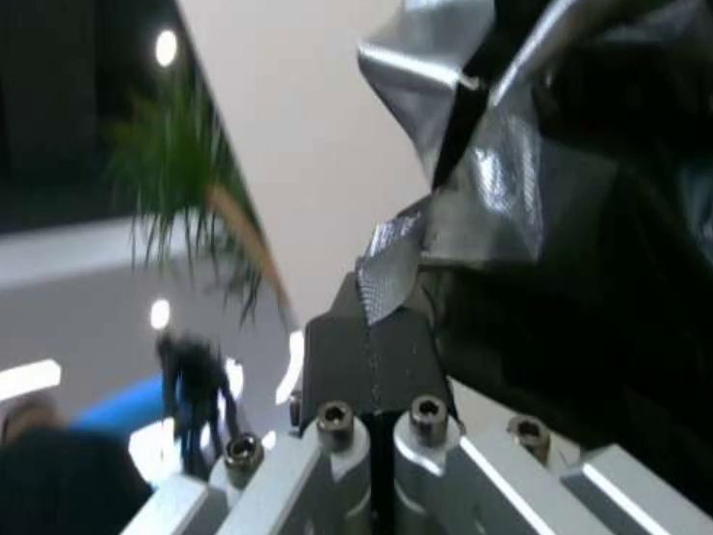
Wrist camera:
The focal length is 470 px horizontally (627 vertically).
[request] How far does the camera sit from the surface at 317,21, in cm? A rough figure will do. Leave out the unit.
[reply] 66
[request] Where along the depth axis is the surface at 143,168, counting from the camera, in cm? A rough figure will do. Leave out the unit.
[reply] 139
[request] Is the surface at 367,213 farther from the camera than the surface at 254,139? Reply YES or NO.
[reply] NO
[request] Could you estimate how far the surface at 192,141 is from the camera, in cm? A rough figure will do. Leave out the unit.
[reply] 137
[request] From the camera, how far is the surface at 328,254, in cm? A rough figure will do. Leave out the unit.
[reply] 72
[request] Measure the surface at 254,139 to the surface at 192,141, straight line. Give it in cm. A rough figure will do. Leave out the unit.
[reply] 57
[request] What distance is the surface at 290,86 from the camera at, in cm? A rough figure will do. Leave out the unit.
[reply] 75
